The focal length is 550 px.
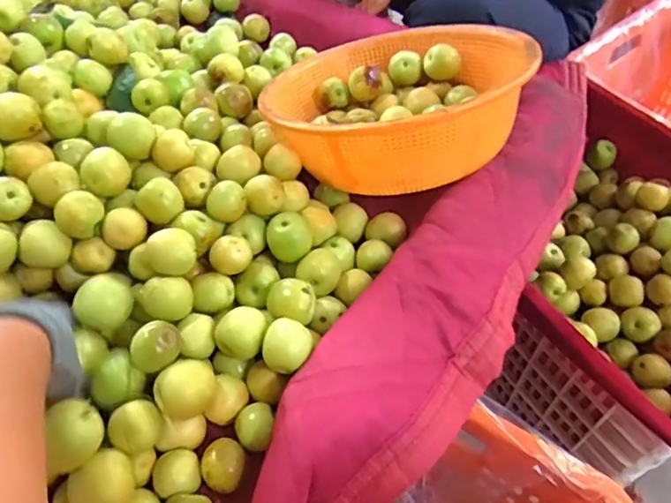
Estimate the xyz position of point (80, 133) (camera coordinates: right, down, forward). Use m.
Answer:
(-0.232, -0.107, 0.496)

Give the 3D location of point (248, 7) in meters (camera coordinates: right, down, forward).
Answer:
(-0.130, -0.365, 0.815)

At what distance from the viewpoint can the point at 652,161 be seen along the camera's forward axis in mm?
770

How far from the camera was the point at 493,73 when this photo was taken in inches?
23.18

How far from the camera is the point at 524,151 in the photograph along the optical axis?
1.767 ft

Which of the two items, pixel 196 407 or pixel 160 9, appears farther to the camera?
pixel 160 9

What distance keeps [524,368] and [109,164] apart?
51.8 centimetres

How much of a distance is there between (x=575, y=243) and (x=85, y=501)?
2.012 ft

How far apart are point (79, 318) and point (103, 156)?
135 millimetres

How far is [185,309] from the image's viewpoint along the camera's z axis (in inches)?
16.83

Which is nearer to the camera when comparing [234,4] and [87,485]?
[87,485]

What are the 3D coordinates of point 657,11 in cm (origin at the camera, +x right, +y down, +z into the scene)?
(55.9, -41.6, 94.7)

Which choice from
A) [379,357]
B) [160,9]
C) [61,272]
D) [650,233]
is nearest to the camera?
[379,357]

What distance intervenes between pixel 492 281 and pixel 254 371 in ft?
0.71

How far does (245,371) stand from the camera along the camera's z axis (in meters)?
0.44

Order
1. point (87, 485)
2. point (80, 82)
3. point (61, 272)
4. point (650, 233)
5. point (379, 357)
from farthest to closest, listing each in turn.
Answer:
point (650, 233), point (80, 82), point (61, 272), point (379, 357), point (87, 485)

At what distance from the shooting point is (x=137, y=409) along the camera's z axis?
1.264ft

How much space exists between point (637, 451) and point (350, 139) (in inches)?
16.98

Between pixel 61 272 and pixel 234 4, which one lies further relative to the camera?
pixel 234 4

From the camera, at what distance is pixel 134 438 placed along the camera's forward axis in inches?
14.85

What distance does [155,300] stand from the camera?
42.1 cm

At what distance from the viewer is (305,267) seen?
18.35 inches

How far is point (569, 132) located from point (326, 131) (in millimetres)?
280
